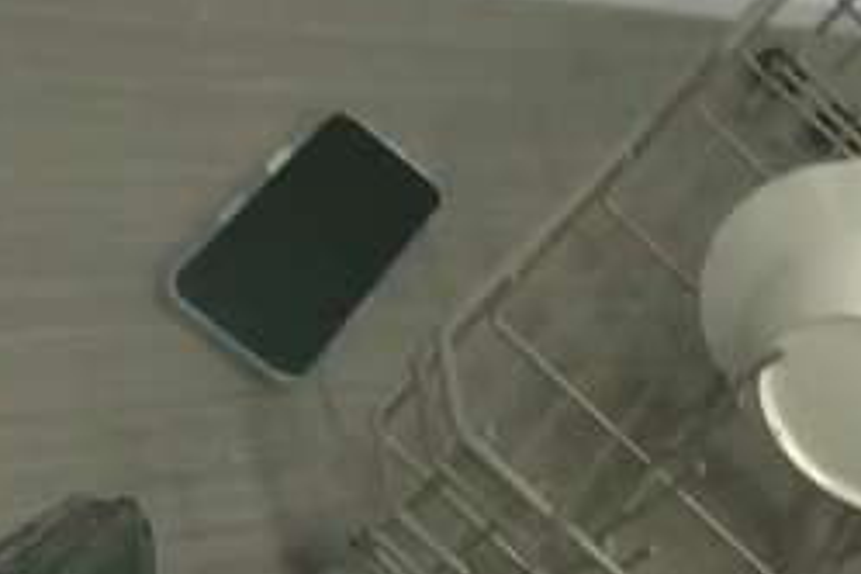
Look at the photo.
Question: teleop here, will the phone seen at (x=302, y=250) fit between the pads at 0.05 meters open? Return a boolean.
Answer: false

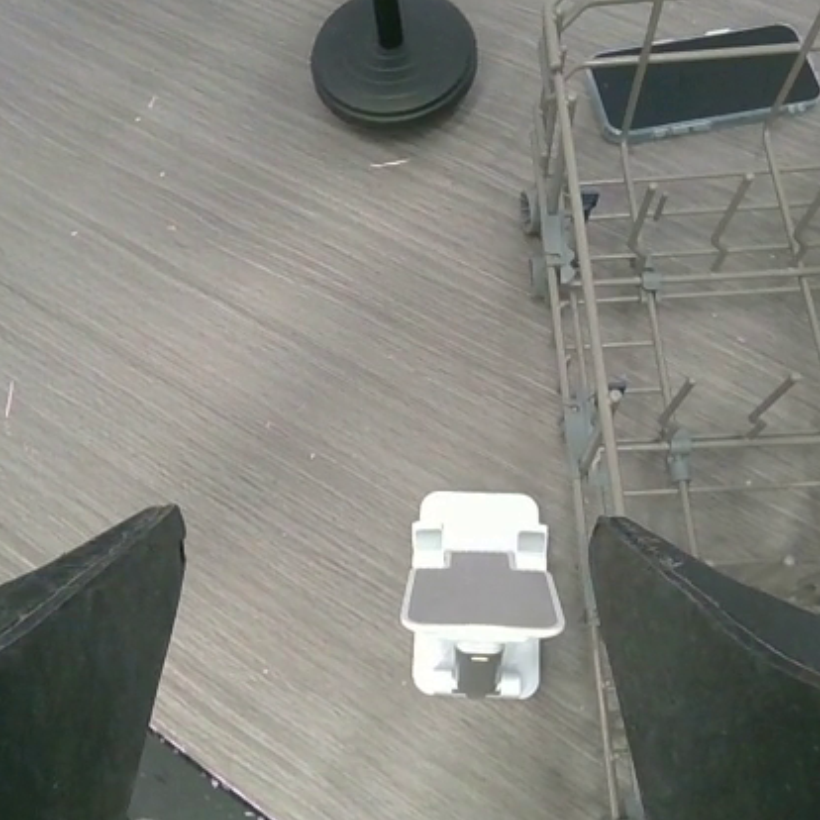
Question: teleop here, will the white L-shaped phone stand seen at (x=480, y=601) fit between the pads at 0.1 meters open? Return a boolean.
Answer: true

